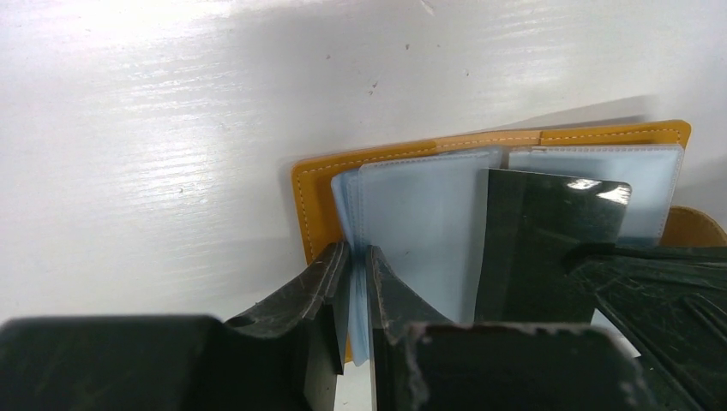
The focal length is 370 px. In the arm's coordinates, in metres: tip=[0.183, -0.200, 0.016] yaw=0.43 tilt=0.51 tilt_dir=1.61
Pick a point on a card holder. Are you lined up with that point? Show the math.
Card holder: pixel (642, 166)
Where the gripper would land: (355, 248)
Offset right in the image: about 0.109 m
Offset up in the image: about 0.034 m
Image right, in the arm's axes = (cos(yaw), sin(yaw)) = (cos(0.43), sin(0.43)) = (0.909, 0.417)
Image up, in the arm's axes = (-sin(yaw), cos(yaw)) = (-0.417, 0.909)
Move = offset right * image right + offset up * image up = 0.109 * (0.909, 0.417) + 0.034 * (-0.417, 0.909) = (0.085, 0.076) m
New position = tip + move = (0.183, -0.200) + (0.085, 0.076) = (0.268, -0.124) m
Length of the move = sqrt(0.085^2 + 0.076^2) = 0.114 m
Lined up (within 0.02 m)? 0.114 >= 0.02, so no
